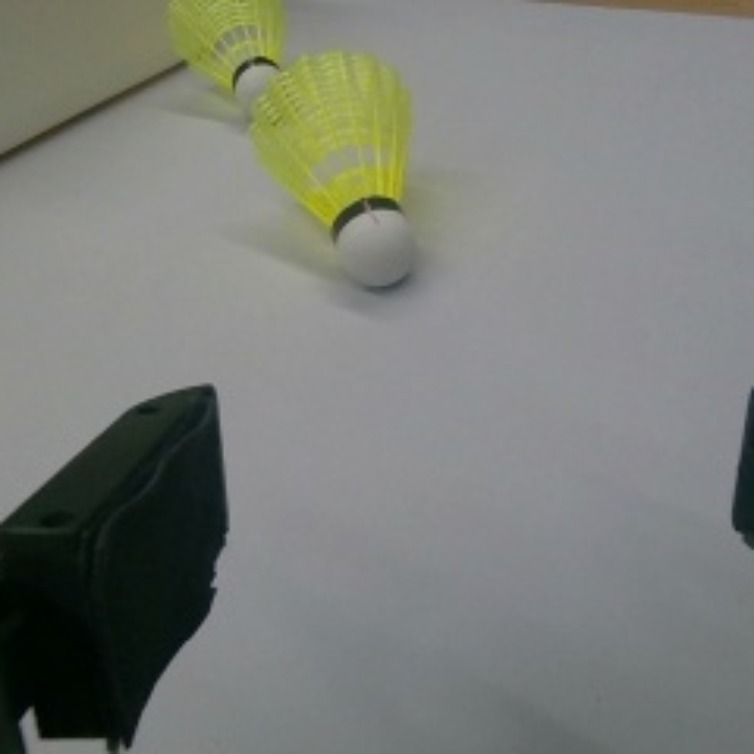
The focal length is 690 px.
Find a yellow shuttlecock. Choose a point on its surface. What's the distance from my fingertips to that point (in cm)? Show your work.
Where the fingertips would meet: pixel (477, 416), depth: about 11.2 cm
Yellow shuttlecock: pixel (334, 105), depth: about 24.1 cm
Ahead = object depth - fingertip depth = 24.1 - 11.2 = 12.9 cm
Right of the fingertips: about -4.0 cm
Down from the fingertips: about -10.2 cm
Distance = sqrt(ahead^2 + right^2 + down^2) = sqrt(12.9^2 + (-4.0)^2 + (-10.2)^2) = 16.9 cm
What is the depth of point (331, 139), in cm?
23.8
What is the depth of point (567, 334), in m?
0.21
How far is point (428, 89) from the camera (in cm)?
35.9
